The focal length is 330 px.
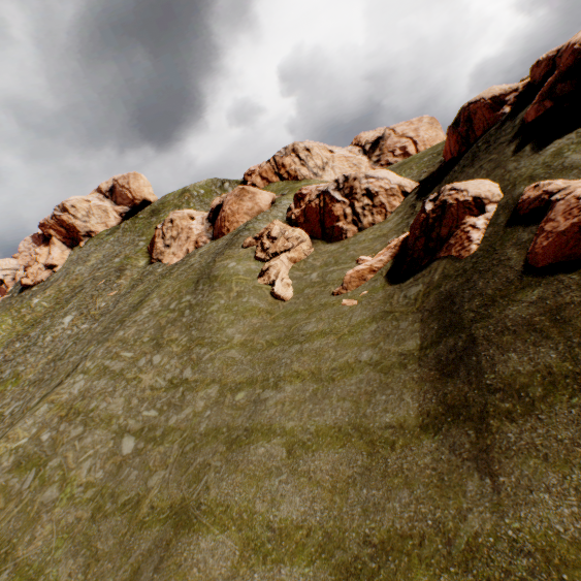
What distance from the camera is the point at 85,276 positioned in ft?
186

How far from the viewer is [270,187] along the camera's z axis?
60.0m

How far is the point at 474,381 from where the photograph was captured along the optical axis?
9.06m

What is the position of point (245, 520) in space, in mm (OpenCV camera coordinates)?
(-1347, 6729, 9915)

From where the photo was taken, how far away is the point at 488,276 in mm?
11549

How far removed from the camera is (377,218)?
2994cm

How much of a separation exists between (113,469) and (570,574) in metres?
17.4

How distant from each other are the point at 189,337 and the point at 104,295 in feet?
93.4

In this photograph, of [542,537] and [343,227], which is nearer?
[542,537]

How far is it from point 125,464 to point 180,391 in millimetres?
4365

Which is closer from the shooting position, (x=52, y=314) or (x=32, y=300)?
(x=52, y=314)

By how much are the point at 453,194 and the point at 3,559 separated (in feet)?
83.7

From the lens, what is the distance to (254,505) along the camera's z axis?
33.6 feet

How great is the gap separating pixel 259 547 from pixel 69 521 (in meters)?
10.8

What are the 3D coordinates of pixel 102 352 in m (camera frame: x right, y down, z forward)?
(-15.61, 5.09, 27.18)

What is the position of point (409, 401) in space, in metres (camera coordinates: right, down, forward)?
(3.66, 3.43, 10.47)

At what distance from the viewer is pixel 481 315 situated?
10502mm

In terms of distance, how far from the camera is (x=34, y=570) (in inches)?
511

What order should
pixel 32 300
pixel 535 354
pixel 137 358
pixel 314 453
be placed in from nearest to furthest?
pixel 535 354 < pixel 314 453 < pixel 137 358 < pixel 32 300

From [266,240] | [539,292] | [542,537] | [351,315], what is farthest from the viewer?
[266,240]

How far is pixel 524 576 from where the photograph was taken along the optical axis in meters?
5.79

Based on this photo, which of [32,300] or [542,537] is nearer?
[542,537]

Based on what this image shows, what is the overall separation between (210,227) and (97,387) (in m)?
28.6
